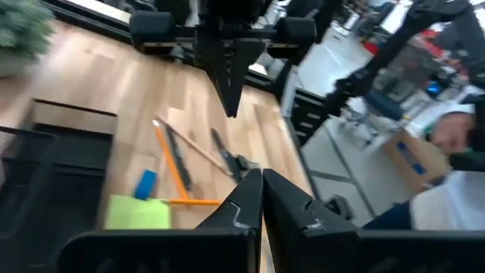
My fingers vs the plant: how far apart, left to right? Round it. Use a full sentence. The side-to-side move that centers the gripper on the plant is 32 centimeters to the left.
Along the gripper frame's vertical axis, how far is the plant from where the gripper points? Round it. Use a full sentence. In end-effector coordinates, the vertical delta from the gripper's pointing axis to the plant is 8 centimeters up.
